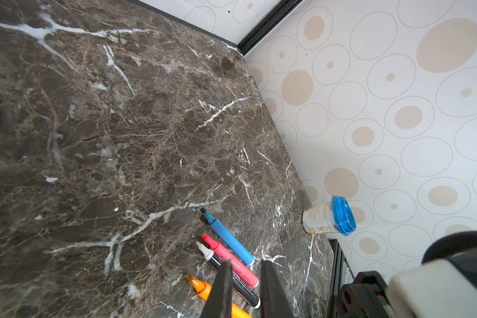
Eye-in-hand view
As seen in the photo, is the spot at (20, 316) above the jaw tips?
no

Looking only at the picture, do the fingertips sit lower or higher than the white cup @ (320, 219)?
lower

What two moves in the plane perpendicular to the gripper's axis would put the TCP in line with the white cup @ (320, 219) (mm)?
right by 192 mm / down by 246 mm

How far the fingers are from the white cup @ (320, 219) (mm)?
437 mm

